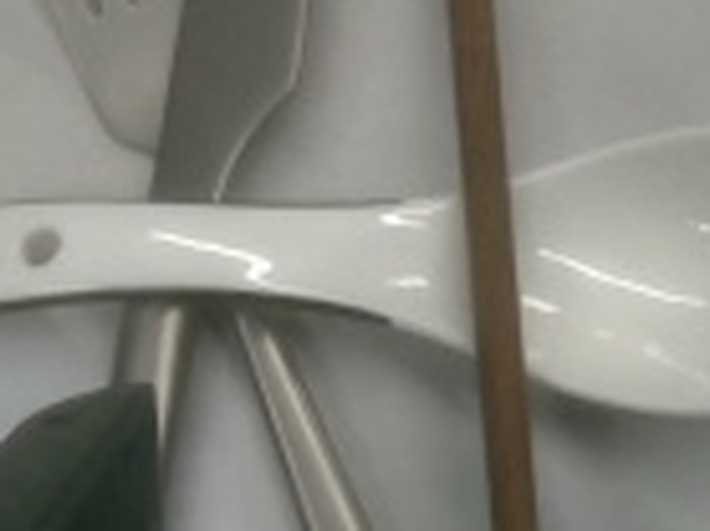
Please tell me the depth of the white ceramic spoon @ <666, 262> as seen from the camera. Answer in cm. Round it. About 15 cm.
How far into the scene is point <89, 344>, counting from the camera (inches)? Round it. I'd estimate 7 in.
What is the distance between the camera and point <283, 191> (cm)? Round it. Close to 17 cm.
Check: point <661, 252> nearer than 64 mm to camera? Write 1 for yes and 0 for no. 0
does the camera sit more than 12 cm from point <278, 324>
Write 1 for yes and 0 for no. 1
